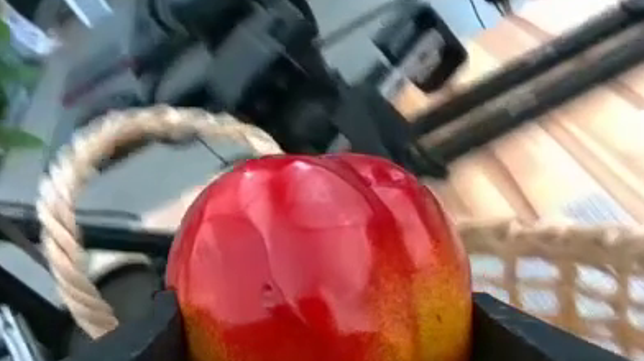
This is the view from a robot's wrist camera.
Query: the depth at the red apple near (319, 301)?
Result: 8.4 cm
Query: How far from the camera would you say pixel (449, 115) is?
Result: 57.3 cm
Query: Can you tell how far pixel (174, 307) is from the camera?
Result: 9.3 cm
Query: Which lies at a shorter distance from the camera: pixel (570, 242) or pixel (616, 197)?
Result: Pixel (570, 242)
Query: Would you say pixel (171, 343) lies more than 10 cm from where the camera is? Return a boolean.
Result: False
Query: Please estimate how far pixel (616, 197) lies from the red apple near (319, 301).
Result: 42.2 cm
Query: Pixel (158, 86) closer than 200 cm to the lens? Return a boolean.
Result: True
Query: I want to know how far pixel (419, 45) is from the camera.
Result: 31.6 cm
